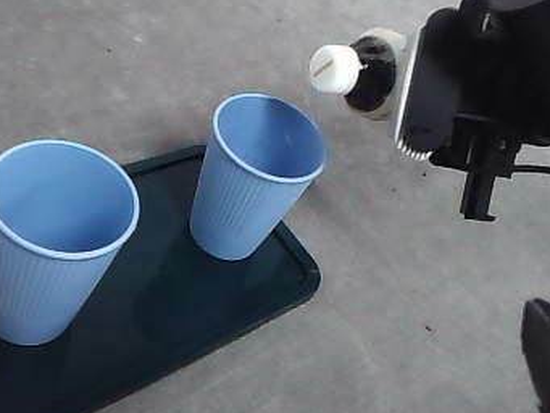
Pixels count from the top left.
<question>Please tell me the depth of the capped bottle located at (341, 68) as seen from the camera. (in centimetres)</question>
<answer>43.2 centimetres</answer>
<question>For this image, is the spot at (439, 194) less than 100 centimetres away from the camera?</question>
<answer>yes</answer>
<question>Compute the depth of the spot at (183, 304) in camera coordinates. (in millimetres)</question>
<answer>511 millimetres</answer>
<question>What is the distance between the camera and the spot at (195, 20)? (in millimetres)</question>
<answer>745 millimetres</answer>
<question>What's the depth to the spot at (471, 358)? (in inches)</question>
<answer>22.9 inches</answer>
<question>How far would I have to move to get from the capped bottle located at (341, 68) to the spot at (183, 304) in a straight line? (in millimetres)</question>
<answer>198 millimetres</answer>
